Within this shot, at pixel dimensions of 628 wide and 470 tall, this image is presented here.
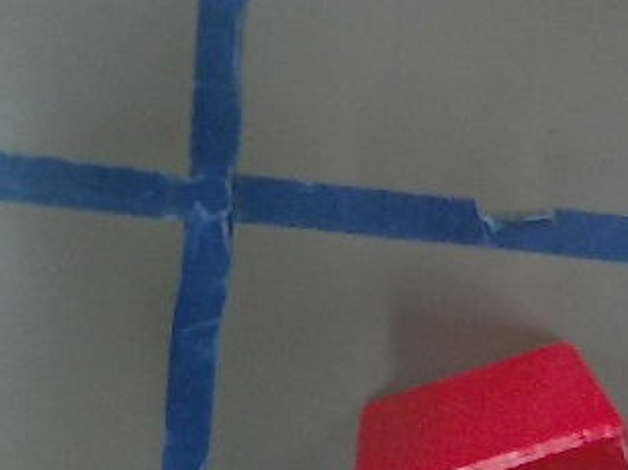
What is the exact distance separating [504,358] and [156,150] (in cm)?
8.7

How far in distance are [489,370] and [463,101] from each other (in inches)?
2.29

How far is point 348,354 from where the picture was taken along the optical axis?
20.7 cm

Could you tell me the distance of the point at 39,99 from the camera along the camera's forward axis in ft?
0.669

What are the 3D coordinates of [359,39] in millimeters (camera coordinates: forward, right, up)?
(196, 9, 40)

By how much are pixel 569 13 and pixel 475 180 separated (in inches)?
1.56

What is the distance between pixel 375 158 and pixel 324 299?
33 mm

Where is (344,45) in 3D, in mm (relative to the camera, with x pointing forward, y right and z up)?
(197, 6, 39)

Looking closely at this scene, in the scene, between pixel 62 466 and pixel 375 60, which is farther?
pixel 62 466

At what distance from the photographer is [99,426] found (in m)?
0.215

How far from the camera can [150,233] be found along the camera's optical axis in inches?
8.14

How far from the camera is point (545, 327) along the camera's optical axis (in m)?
0.203

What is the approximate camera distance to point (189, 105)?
201 millimetres

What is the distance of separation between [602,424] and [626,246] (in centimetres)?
5.7

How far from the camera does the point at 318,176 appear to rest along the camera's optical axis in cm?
20.2

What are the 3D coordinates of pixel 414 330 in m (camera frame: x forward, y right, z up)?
(0.205, 0.022, -0.021)

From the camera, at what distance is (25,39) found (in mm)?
202

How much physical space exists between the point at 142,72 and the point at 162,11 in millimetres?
13

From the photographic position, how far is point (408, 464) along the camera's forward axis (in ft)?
0.542
